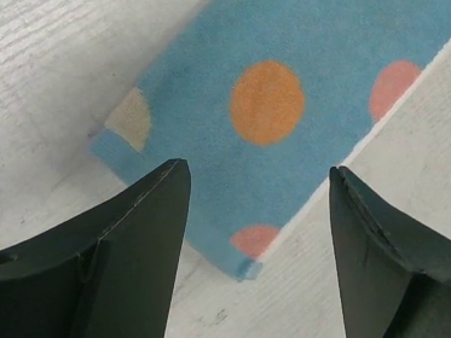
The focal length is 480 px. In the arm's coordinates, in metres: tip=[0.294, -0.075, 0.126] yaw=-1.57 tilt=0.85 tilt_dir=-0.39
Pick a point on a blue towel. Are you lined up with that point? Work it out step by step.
Blue towel: pixel (284, 71)
Going straight down, the gripper lands at: (183, 128)
Gap right in the picture ≈ 0.057 m
Gap up in the picture ≈ 0.030 m
Picture right, in the arm's axes = (cos(yaw), sin(yaw)) = (cos(-1.57), sin(-1.57)) = (0.001, -1.000)
Picture up, in the arm's axes = (-sin(yaw), cos(yaw)) = (1.000, 0.001)
Move = gap right × picture right + gap up × picture up = 0.057 × (0.001, -1.000) + 0.030 × (1.000, 0.001) = (0.030, -0.057) m
Goal = tip + move = (0.294, -0.075) + (0.030, -0.057) = (0.324, -0.132) m
Length of the move = √(0.030² + (-0.057)²) = 0.064 m
Lined up (within 0.02 m)? 0.064 ≥ 0.02, so no
